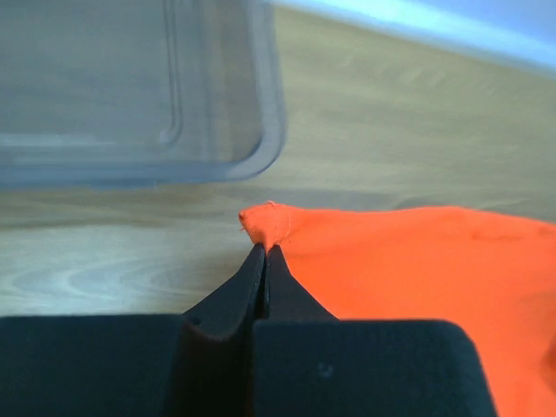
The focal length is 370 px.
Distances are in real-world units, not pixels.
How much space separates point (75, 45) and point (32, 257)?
0.183 metres

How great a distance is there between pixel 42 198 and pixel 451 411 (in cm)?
31.3

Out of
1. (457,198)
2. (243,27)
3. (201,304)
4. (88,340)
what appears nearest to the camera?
(88,340)

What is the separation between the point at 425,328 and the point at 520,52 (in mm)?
646

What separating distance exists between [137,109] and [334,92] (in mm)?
201

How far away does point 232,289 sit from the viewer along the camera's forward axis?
0.096 m

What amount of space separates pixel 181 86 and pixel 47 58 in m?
0.109

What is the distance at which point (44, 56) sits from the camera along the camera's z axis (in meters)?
0.301

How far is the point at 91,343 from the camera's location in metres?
0.033

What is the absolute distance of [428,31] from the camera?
470 mm

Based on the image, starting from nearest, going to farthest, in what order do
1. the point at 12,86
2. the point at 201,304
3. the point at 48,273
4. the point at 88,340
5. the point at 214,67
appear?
the point at 88,340, the point at 201,304, the point at 48,273, the point at 12,86, the point at 214,67

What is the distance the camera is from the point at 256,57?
10.50 inches

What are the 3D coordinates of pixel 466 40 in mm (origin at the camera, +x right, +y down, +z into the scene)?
(259, -230, 492)

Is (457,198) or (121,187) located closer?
(121,187)

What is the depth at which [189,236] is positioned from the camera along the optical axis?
304 mm

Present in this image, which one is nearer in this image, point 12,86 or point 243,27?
point 12,86

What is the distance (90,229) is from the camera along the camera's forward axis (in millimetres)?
281

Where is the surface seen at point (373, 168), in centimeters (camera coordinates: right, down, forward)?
(10.1, -4.2, 38.4)

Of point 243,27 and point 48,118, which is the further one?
point 243,27

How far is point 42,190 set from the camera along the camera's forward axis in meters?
0.276

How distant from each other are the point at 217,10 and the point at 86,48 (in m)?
0.134

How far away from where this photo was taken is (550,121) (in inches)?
19.94

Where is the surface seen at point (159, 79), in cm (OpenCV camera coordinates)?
(-10.8, -11.6, 33.0)
